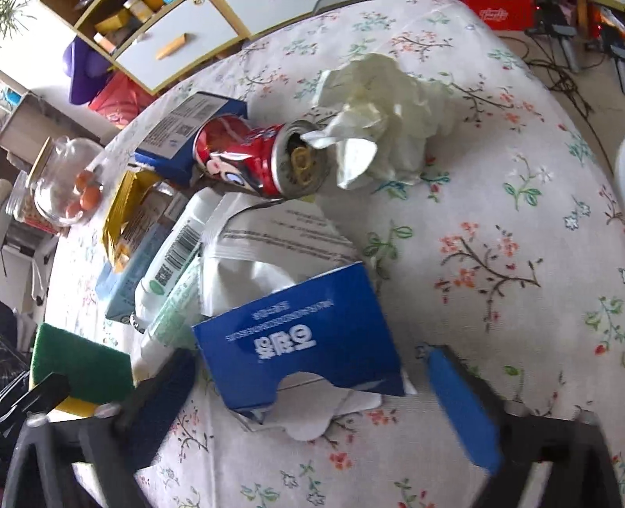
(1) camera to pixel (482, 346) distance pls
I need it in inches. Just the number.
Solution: 5.1
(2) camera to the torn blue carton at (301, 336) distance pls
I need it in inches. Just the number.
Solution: 4.8
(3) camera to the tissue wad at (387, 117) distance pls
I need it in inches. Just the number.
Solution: 5.2
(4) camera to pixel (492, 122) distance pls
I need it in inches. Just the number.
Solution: 6.2
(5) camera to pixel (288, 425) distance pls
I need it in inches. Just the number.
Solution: 6.1
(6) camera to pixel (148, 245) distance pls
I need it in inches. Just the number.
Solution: 7.5
